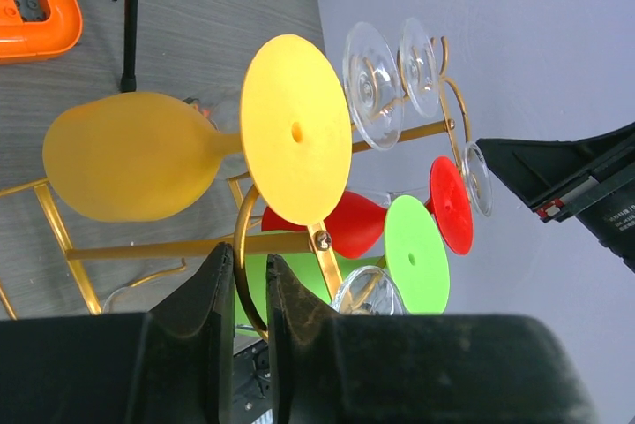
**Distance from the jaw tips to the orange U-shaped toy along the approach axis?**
roughly 27.3 centimeters

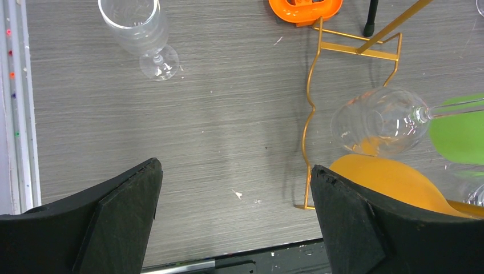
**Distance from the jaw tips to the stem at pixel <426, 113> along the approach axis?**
roughly 6.0 centimeters

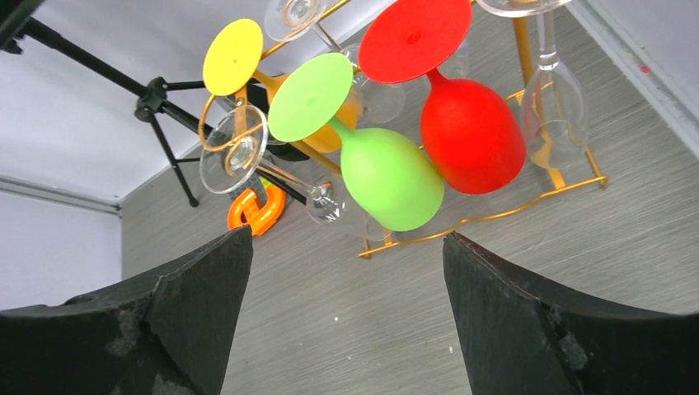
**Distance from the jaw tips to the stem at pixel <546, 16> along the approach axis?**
roughly 14.6 centimeters

